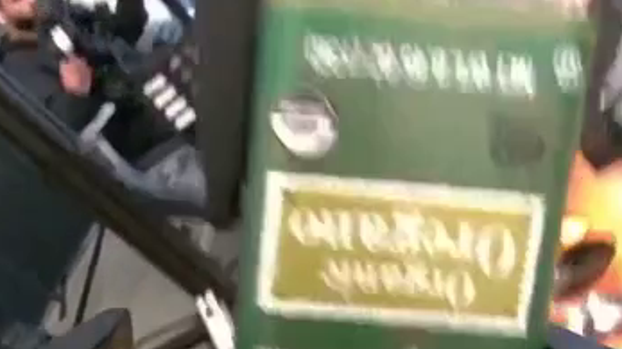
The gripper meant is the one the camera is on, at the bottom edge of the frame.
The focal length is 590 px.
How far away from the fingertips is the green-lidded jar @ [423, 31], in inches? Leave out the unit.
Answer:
2.3
